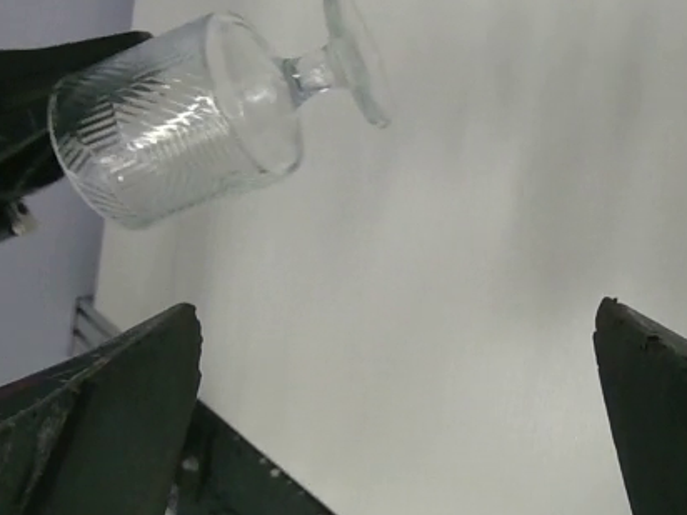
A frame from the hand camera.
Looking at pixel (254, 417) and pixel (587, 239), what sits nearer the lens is pixel (587, 239).
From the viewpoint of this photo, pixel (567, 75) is 32cm away.
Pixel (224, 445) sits 57cm from the camera.
